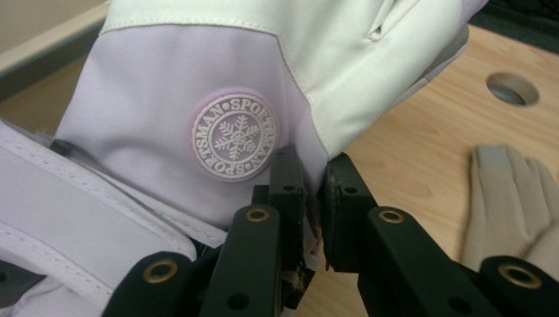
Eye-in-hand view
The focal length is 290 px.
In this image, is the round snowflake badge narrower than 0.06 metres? Yes.
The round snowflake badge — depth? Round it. About 0.09 metres.
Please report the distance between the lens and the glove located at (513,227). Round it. About 0.21 metres.
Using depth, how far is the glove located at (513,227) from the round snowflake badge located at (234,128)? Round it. About 0.23 metres.
